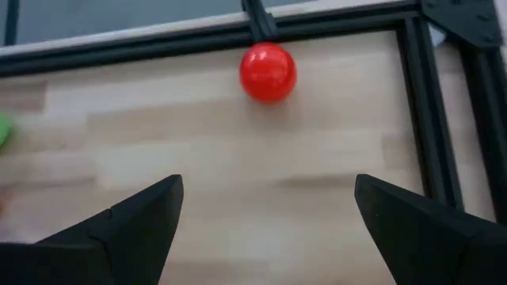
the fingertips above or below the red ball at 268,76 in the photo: below
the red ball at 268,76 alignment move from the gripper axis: 0.3 centimetres to the right / 3.0 centimetres up
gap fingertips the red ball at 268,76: 14.1 centimetres
